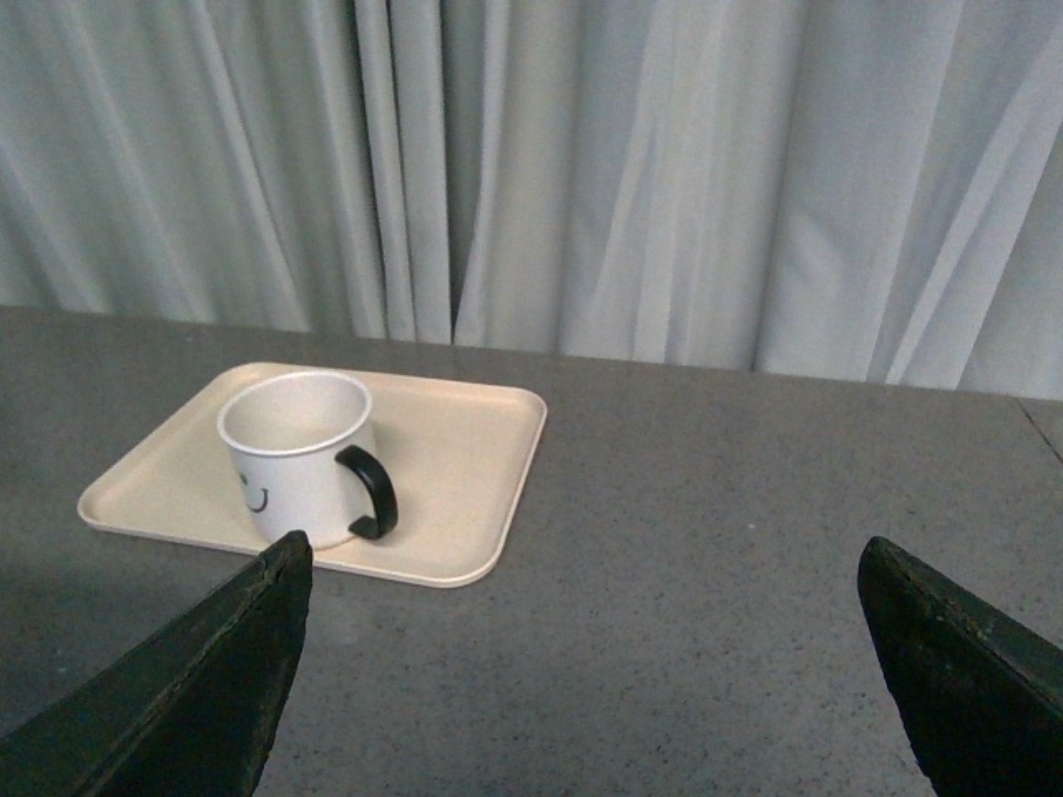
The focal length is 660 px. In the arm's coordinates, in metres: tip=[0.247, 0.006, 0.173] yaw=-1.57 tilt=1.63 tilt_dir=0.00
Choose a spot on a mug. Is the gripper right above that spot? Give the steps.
Mug: pixel (296, 430)
Where the gripper would land: below the image
Offset right in the image ≈ -0.174 m
Offset up in the image ≈ 0.318 m
Image right, in the arm's axes = (cos(yaw), sin(yaw)) = (cos(-1.57), sin(-1.57)) = (0.001, -1.000)
Image up, in the arm's axes = (-sin(yaw), cos(yaw)) = (1.000, 0.001)
Move = offset right × image right + offset up × image up = -0.174 × (0.001, -1.000) + 0.318 × (1.000, 0.001) = (0.318, 0.174) m
Goal = tip + move = (0.247, 0.006) + (0.318, 0.174) = (0.565, 0.180) m
Distance to move = √(0.318² + 0.174²) = 0.362 m
Lined up (within 0.02 m)? 0.362 ≥ 0.02, so no
